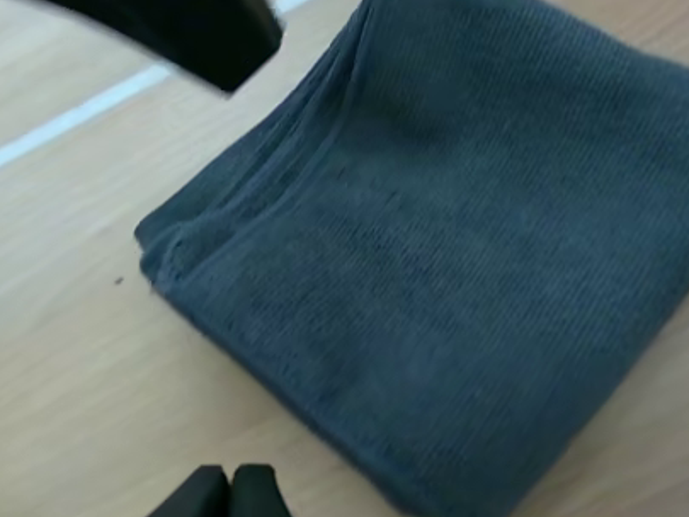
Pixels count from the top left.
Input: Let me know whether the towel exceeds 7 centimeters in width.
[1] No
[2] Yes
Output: [2]
